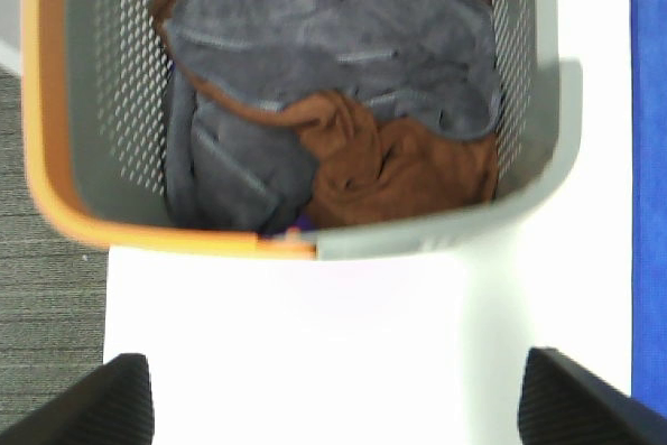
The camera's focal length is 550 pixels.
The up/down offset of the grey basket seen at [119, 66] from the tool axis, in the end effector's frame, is 52 mm up.
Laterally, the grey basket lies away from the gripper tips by 135 mm left.
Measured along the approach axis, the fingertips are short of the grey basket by 276 mm.
